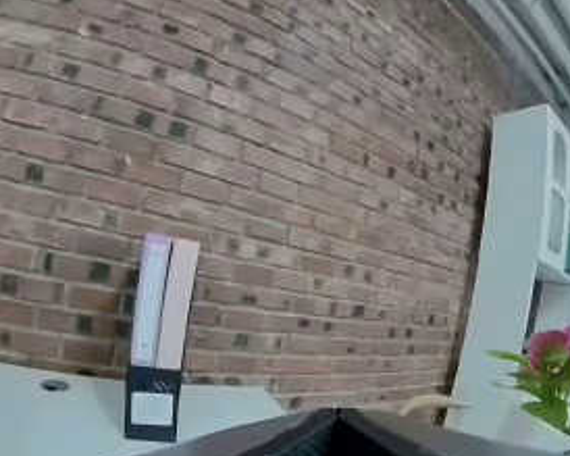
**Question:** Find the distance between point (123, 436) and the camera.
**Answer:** 17.1 inches

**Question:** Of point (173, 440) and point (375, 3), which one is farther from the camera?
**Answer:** Point (375, 3)

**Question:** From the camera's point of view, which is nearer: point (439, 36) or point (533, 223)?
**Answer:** Point (533, 223)

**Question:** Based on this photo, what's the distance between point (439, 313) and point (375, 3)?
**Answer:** 47.9 inches

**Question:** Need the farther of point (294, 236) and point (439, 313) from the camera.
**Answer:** Point (439, 313)

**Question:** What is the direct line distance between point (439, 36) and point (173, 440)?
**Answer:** 63.6 inches

